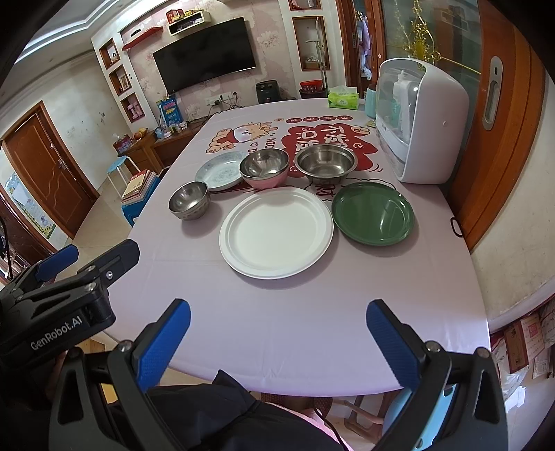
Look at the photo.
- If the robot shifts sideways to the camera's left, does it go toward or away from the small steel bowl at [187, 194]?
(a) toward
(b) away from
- (a)
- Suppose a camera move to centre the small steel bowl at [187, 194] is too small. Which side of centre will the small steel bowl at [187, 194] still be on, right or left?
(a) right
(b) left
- (b)
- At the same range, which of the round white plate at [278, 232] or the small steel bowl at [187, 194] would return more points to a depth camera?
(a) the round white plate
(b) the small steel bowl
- (a)
